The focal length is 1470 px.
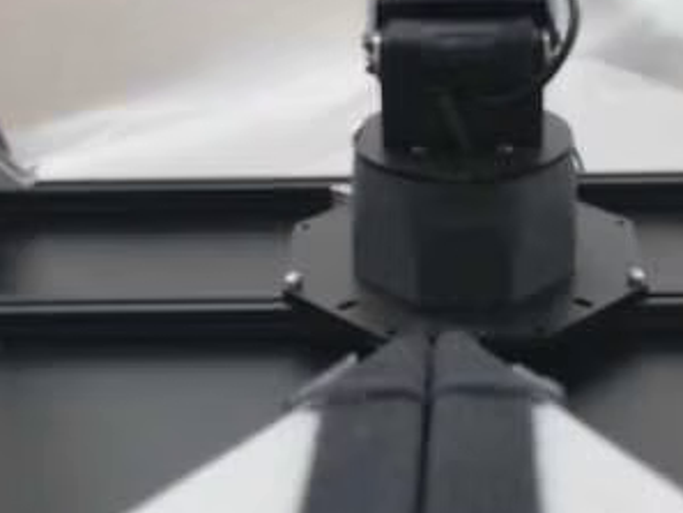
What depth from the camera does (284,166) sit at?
1.02 m

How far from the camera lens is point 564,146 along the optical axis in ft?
2.56

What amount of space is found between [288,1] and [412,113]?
0.36m

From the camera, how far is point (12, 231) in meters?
0.98

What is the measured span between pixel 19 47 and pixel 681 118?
0.50 metres

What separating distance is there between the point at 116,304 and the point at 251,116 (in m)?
0.33

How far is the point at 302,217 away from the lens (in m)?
0.97

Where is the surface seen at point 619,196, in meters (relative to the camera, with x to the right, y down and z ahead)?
(0.184, -0.040, 0.969)

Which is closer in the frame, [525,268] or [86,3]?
[525,268]

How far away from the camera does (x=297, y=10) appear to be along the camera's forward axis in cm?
110.5

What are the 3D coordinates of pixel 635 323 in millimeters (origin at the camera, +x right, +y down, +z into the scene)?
(162, 36, 799)

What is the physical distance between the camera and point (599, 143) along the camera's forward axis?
1091mm

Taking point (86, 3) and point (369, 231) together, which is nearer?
point (369, 231)

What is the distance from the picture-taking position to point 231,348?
810 millimetres

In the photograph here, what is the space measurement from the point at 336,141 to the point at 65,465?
0.43 meters

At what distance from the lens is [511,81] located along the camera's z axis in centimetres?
75.5

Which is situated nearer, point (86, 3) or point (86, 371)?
point (86, 371)

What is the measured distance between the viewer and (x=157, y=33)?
1.10 m

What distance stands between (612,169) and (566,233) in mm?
271

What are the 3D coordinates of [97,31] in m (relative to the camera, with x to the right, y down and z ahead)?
(-0.176, -0.163, 1.092)

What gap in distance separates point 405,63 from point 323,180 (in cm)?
22.6
